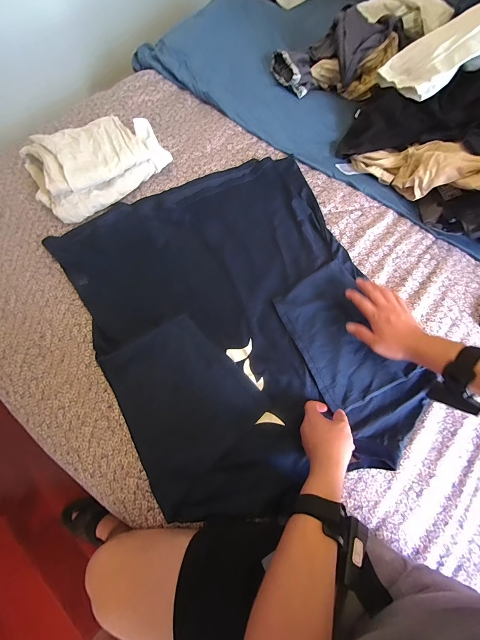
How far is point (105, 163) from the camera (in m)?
0.605
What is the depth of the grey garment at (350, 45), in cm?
72.3
